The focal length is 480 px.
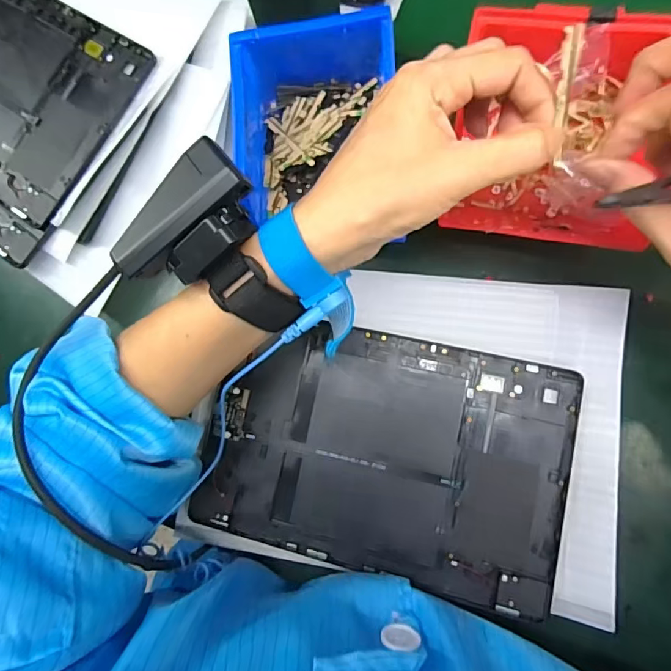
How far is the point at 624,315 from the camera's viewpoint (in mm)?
315

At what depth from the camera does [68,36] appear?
0.340 metres

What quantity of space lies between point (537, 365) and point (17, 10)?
0.474 metres

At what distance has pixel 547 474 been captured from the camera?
318 millimetres

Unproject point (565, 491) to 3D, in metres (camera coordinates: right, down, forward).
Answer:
(0.142, 0.096, 0.313)

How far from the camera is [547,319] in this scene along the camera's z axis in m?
0.322

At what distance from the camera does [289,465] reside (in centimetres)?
33.5

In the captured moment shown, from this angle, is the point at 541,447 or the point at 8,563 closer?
the point at 8,563

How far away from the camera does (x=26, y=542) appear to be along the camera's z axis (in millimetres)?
208

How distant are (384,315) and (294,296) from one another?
4.69 inches

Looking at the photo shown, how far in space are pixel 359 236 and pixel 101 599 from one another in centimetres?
19.3

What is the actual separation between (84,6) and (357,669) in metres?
0.458

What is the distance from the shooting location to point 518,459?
1.054 ft

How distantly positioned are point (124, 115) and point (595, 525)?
0.417 metres

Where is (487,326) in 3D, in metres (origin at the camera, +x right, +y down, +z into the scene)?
(0.102, -0.007, 0.327)

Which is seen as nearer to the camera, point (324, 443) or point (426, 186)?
point (426, 186)

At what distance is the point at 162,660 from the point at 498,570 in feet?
0.692

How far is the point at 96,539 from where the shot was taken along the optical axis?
227mm

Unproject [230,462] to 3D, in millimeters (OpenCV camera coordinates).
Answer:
(-75, 89, 339)

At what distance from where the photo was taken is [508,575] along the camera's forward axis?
0.314 metres
